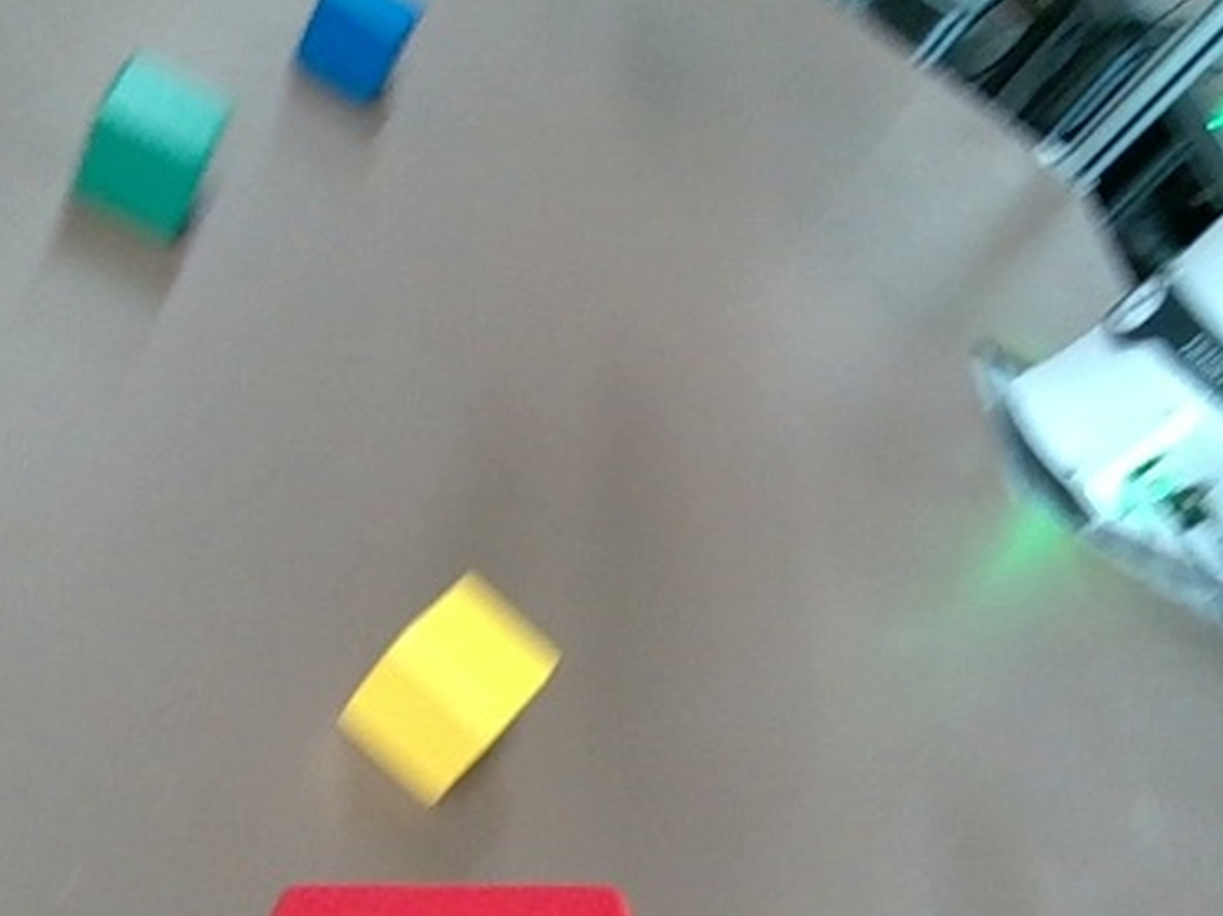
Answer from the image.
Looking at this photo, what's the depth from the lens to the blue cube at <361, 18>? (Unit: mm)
716 mm.

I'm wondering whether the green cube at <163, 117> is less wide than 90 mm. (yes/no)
Yes.

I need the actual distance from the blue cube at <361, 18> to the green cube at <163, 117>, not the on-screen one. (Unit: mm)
212 mm.

